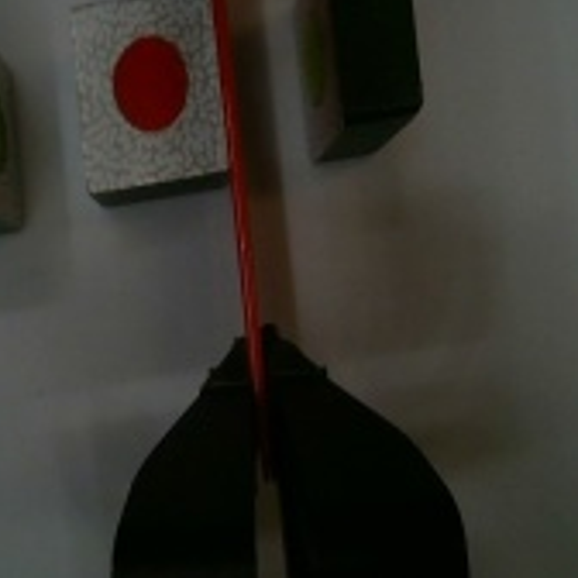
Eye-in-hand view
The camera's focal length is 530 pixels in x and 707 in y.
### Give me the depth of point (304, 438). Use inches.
3.7

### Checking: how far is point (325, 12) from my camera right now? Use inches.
4.7

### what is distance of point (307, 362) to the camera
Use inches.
4.9

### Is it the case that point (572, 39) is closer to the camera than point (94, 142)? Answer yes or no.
No.

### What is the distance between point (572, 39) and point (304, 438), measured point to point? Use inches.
5.1

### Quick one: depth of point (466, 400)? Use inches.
6.5

